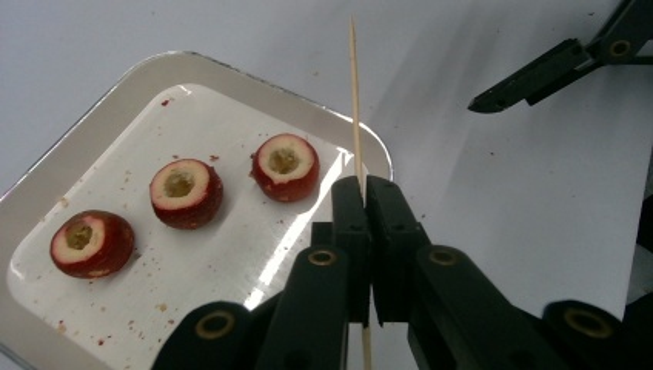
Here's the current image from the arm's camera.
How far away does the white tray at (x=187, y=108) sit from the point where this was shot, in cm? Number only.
18.5

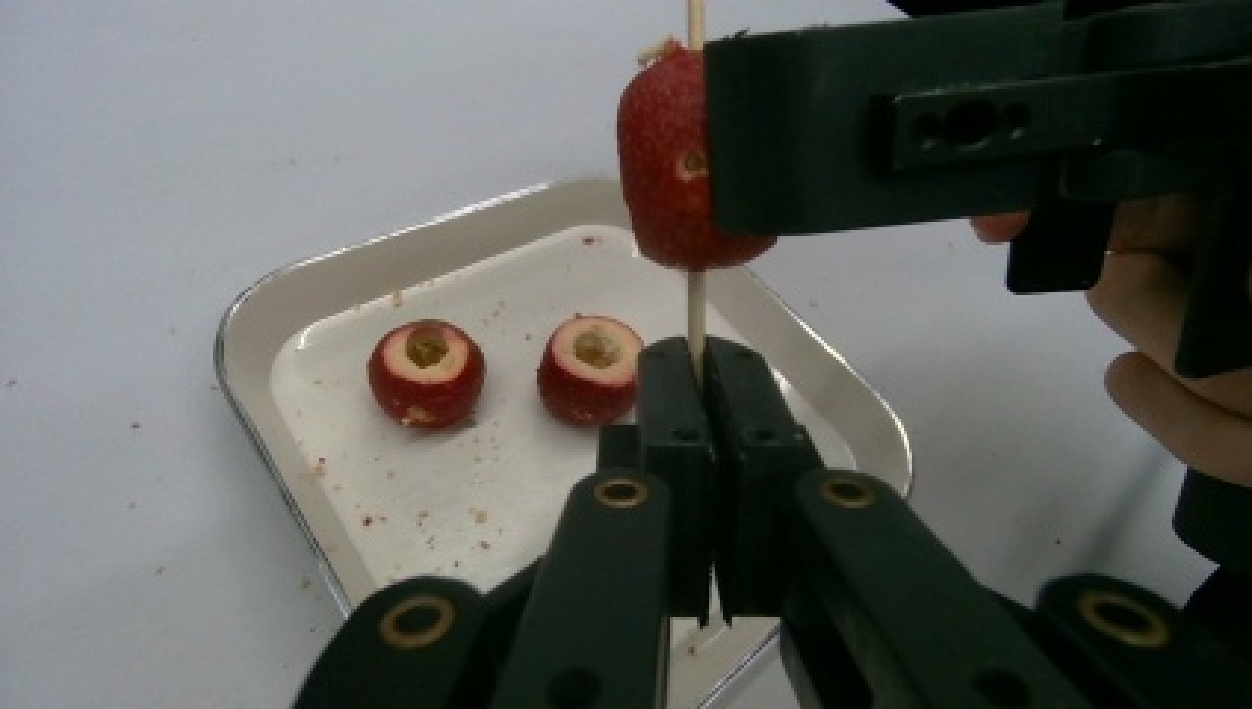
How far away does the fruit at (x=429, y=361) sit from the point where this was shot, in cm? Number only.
16.9

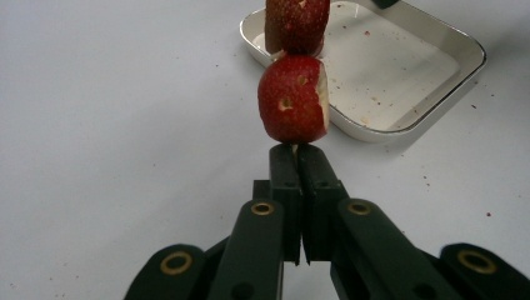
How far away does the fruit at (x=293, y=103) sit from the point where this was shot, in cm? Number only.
8.7

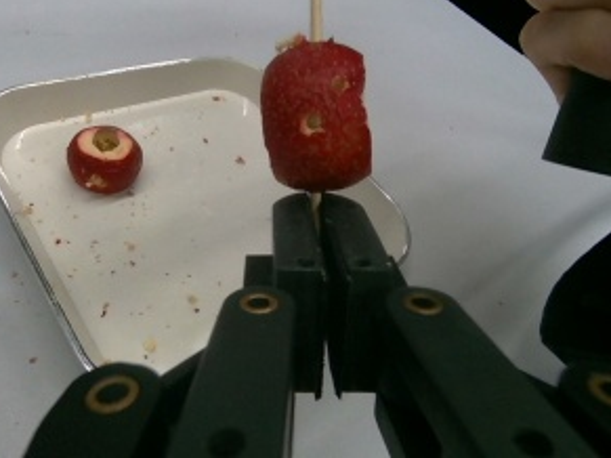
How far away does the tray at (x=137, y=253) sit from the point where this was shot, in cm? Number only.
17.7

